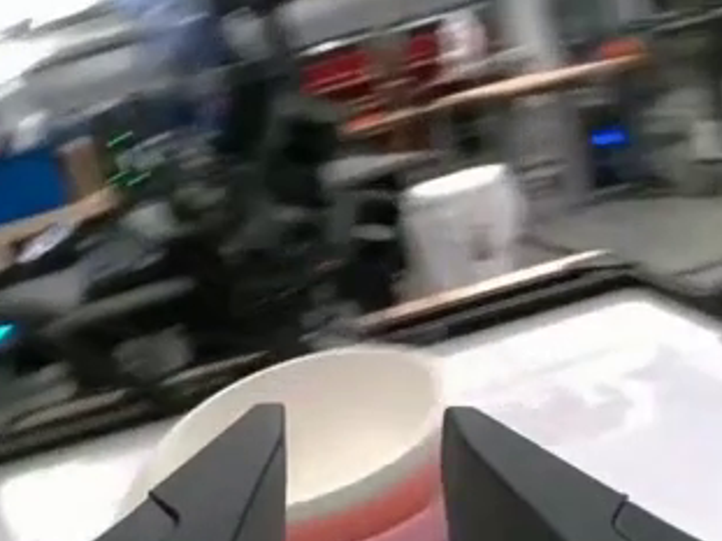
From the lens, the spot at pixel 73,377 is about 76 cm away.
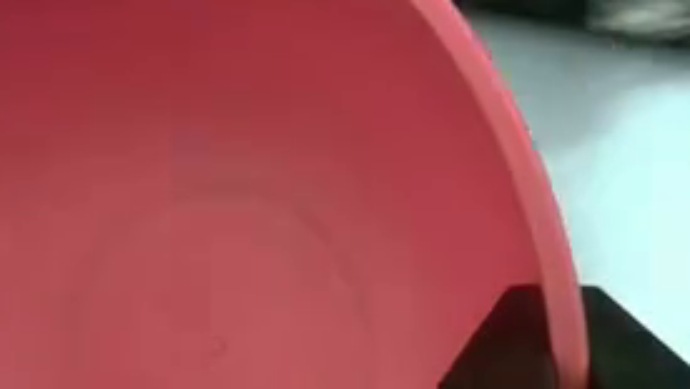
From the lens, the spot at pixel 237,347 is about 16 cm away.
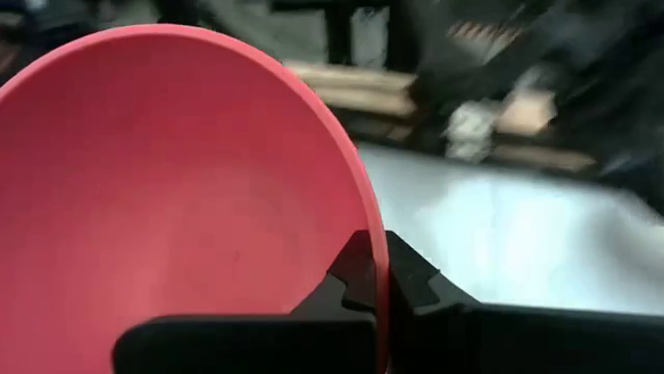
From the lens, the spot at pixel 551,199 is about 48 cm away.
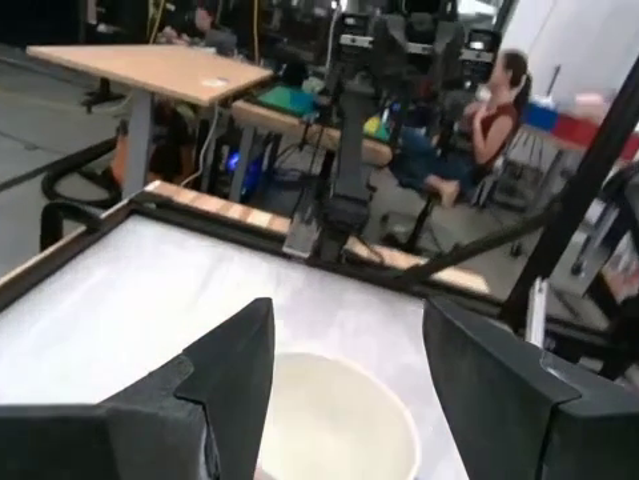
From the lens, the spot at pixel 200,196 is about 95 cm away.
